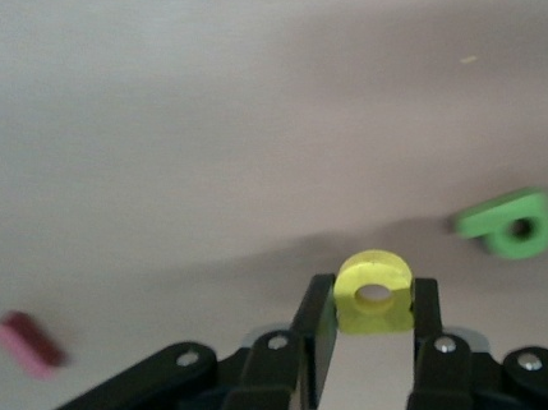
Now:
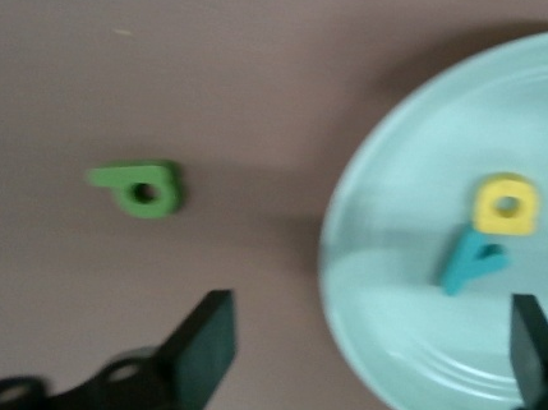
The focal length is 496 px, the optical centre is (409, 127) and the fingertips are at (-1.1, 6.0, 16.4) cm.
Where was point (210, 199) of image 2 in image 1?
out of view
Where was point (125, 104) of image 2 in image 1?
[484, 136]
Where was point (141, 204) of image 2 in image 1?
[521, 242]
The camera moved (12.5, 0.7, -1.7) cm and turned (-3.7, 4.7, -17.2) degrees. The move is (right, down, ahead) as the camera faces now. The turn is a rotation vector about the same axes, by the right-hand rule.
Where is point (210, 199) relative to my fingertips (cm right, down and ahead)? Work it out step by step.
Match in image 1: out of view, so can't triangulate
Estimated depth ≈ 21.1 cm
Right of the camera = (x - centre x) · depth / focal length = (210 - 409) · 21.1 / 496 = -8.5 cm
Down from the camera = (y - centre y) · depth / focal length = (199 - 127) · 21.1 / 496 = 3.1 cm
Offset = (right, down, depth) - fingertips = (-8.5, 3.1, 21.1) - (-1.1, 6.0, 16.4) = (-7.4, -2.9, 4.7) cm
Is that point where the fingertips would close? no
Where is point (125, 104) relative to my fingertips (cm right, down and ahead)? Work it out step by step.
Match in image 1: (484, 136)
Lens distortion: small
Without the rotation = (484, 136) rotated by (3.7, -4.7, 17.2) degrees = (442, 120)
Parallax in x = 442 - 125 = 317 px
Pixels from centre = 442 - 409 = 33 px
Depth = (focal length · move right - pixels from centre · move ahead) / parallax = (496 · 12.5 - 33 · (-1.7)) / 317 = (6200 - (-56.1)) / 317 = 6256.1 / 317 = 19.7 cm
Right of the camera = (x - centre x) · depth / focal length = (125 - 409) · 19.7 / 496 = -11.3 cm
Down from the camera = (y - centre y) · depth / focal length = (104 - 127) · 19.7 / 496 = -0.9 cm
Offset = (right, down, depth) - fingertips = (-11.3, -0.9, 19.7) - (-1.1, 6.0, 16.4) = (-10.2, -6.9, 3.3) cm
Is that point where the fingertips would close? no
